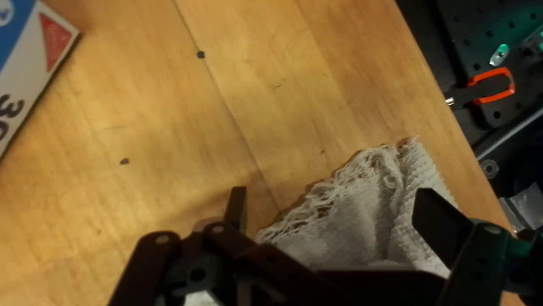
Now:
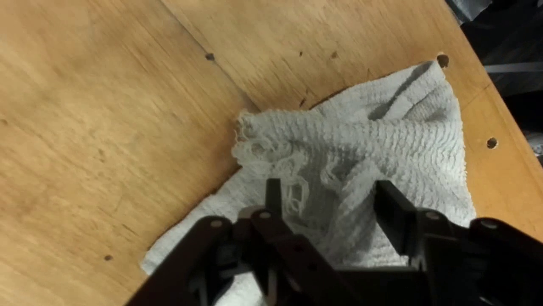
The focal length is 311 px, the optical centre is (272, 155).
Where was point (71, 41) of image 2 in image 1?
[178, 182]
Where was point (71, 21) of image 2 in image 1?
[184, 168]
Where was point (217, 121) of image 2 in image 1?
hidden
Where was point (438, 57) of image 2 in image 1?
hidden
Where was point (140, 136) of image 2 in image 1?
hidden
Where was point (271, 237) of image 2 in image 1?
on the gripper
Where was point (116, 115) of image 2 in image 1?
hidden
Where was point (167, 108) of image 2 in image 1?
hidden
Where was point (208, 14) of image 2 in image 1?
[292, 187]
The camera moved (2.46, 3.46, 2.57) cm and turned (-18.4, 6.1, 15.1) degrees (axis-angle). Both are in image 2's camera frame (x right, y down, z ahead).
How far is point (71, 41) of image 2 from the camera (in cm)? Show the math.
Match in image 1: (178, 182)
Lens distortion: small
With the camera's turn undone = (178, 182) rotated by (18.4, -6.1, -15.1) degrees = (137, 111)
Parallax in y = 111 - 41 = 70 px
Pixels from centre = 111 - 155 = -44 px
Depth = (focal length * move down - pixels from centre * move ahead) / parallax = (311 * 3.46 - (-44) * 2.57) / 70 = (1076.06 - (-113.08)) / 70 = 1189.14 / 70 = 17.0 cm
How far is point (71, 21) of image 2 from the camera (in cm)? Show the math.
Match in image 1: (184, 168)
Lens distortion: small
With the camera's turn undone = (184, 168) rotated by (18.4, -6.1, -15.1) degrees = (137, 95)
Parallax in y = 95 - 21 = 74 px
Pixels from centre = 95 - 155 = -60 px
Depth = (focal length * move down - pixels from centre * move ahead) / parallax = (311 * 3.46 - (-60) * 2.57) / 74 = (1076.06 - (-154.2)) / 74 = 1230.26 / 74 = 16.6 cm
